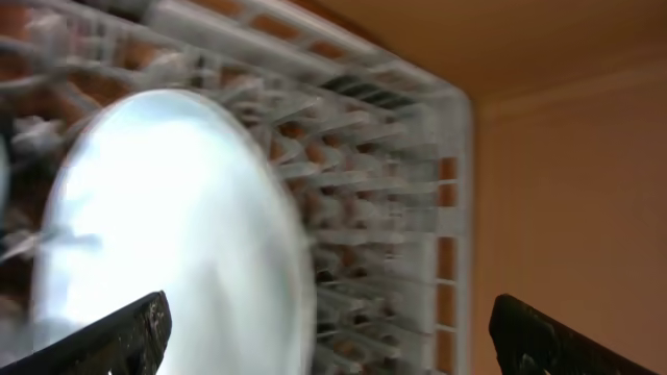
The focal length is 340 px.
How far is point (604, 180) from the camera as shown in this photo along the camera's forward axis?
46.0 cm

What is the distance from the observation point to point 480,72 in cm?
50.3

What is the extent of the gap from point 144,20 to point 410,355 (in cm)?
42.3

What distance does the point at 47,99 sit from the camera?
8.55 inches

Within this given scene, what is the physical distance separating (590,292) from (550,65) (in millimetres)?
319

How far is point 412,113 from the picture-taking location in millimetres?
412

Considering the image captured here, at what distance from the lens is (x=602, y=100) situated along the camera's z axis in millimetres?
471

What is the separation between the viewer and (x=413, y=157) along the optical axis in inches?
16.71

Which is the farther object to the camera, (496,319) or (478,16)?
(478,16)

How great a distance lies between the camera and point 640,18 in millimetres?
371

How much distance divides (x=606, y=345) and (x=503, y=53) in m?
0.409

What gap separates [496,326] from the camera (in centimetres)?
9.2

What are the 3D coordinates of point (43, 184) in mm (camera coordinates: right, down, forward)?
(-183, -1, 213)

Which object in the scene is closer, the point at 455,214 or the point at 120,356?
the point at 120,356

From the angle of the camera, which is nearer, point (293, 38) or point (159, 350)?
point (159, 350)

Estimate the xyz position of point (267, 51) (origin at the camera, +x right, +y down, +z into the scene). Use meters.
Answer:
(-0.051, -0.110, 0.275)

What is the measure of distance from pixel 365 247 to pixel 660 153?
1.293 ft

